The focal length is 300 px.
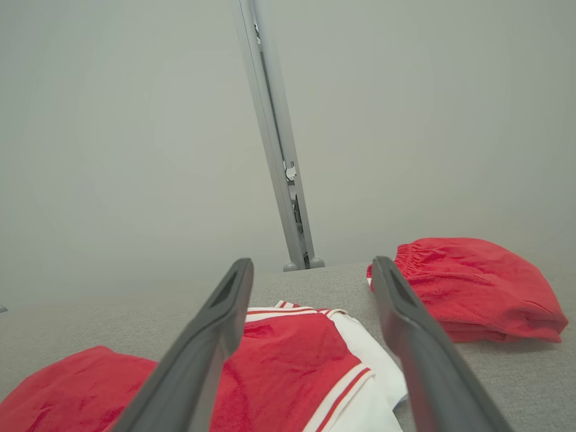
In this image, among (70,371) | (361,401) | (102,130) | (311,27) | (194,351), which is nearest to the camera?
(194,351)

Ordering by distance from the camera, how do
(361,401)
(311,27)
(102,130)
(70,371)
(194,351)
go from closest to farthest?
(194,351) < (361,401) < (70,371) < (311,27) < (102,130)

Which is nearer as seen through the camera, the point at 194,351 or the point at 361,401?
the point at 194,351

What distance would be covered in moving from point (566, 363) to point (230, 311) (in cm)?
30.1

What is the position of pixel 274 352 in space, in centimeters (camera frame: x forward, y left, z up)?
(23.8, 1.0, -10.9)

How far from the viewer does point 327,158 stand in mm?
705

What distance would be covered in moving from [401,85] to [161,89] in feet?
1.76

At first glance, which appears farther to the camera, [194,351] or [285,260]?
[285,260]

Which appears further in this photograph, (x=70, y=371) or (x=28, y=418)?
(x=70, y=371)

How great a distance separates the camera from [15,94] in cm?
72.4

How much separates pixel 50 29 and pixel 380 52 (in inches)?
28.75

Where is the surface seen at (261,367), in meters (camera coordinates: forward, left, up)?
(0.232, 0.020, -0.118)

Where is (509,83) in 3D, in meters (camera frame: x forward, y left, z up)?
(0.590, -0.472, 0.283)

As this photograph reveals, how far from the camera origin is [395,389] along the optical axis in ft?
0.71

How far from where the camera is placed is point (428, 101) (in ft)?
2.06

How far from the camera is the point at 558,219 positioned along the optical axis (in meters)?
0.67

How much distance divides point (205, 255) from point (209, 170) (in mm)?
236

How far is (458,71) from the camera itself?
59.8 cm

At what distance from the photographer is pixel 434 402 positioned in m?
0.06

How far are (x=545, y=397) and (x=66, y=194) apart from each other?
1.00 meters

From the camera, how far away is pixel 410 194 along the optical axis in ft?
2.31

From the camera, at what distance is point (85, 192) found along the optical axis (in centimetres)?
79.8

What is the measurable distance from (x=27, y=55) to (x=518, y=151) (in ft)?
3.76
